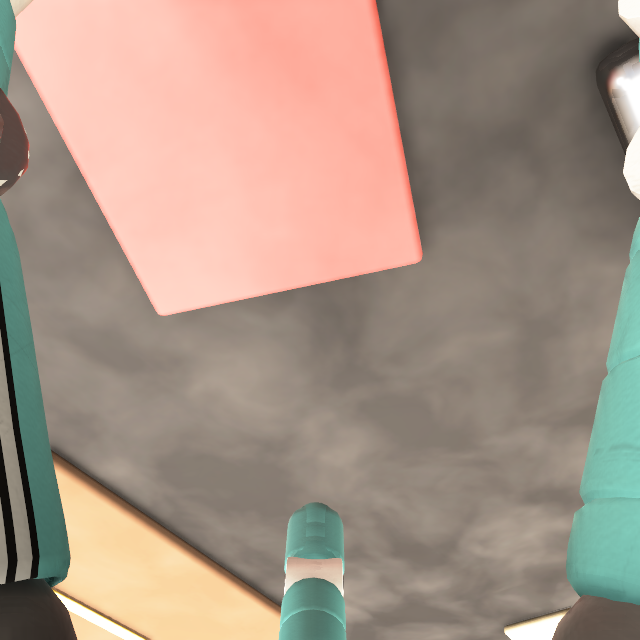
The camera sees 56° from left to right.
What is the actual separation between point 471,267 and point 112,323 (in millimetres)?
137

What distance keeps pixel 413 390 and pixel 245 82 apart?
14.1cm

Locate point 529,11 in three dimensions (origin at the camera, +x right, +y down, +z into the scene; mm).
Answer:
(57, -84, 165)

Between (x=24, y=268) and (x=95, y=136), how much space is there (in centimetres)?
6.5

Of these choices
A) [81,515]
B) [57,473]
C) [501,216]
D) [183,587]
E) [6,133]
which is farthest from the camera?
[183,587]

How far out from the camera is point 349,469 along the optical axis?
0.29 m

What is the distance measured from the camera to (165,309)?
222 millimetres

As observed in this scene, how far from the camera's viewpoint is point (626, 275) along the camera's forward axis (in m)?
0.06

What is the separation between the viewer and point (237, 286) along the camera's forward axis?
216 mm

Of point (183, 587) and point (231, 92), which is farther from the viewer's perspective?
point (183, 587)

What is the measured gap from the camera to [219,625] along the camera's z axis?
370 millimetres

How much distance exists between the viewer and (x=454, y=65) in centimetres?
17.4

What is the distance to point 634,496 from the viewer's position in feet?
0.15

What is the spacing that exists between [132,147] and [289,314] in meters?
0.08

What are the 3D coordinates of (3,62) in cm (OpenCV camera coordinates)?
(-3.7, -3.0, 7.1)

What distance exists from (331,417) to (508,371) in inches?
3.05

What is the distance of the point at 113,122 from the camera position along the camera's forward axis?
7.07 inches

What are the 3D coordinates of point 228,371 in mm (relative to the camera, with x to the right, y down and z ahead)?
(-38, 21, 250)

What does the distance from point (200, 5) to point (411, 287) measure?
0.12 metres

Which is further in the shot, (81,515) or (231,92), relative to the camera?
(81,515)

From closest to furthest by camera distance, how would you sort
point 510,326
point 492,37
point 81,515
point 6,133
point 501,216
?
point 6,133 < point 492,37 < point 501,216 < point 510,326 < point 81,515

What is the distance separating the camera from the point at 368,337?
0.24 meters

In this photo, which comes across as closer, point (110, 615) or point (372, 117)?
point (372, 117)
